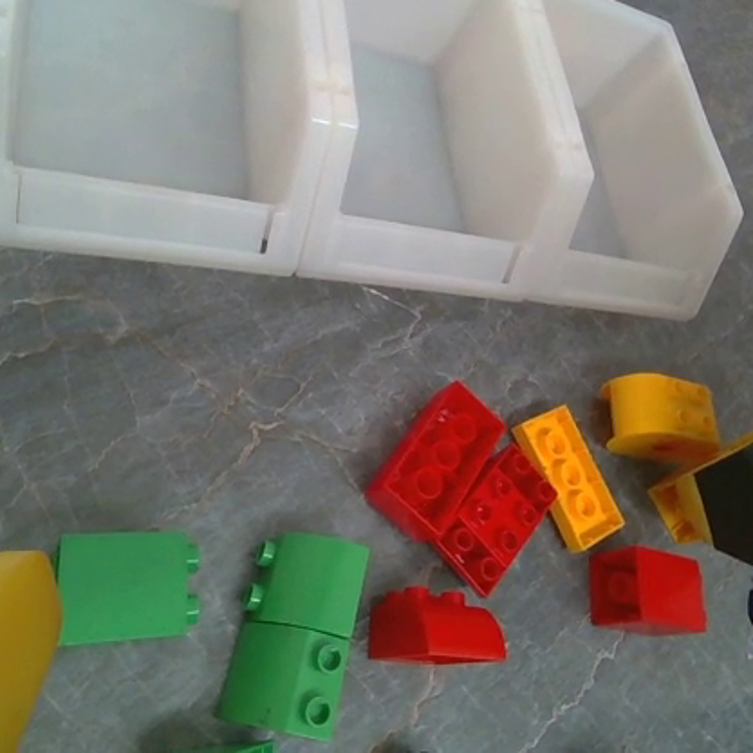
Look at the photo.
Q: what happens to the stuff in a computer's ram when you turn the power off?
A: it gets lost, because ram only holds data while it has power.
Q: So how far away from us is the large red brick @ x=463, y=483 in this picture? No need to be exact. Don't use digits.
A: Thirty centimetres
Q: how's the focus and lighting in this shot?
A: a bit soft, with dull lighting
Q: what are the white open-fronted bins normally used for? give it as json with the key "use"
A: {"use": "storing and sorting small items"}
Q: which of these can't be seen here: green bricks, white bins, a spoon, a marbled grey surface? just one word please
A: spoon
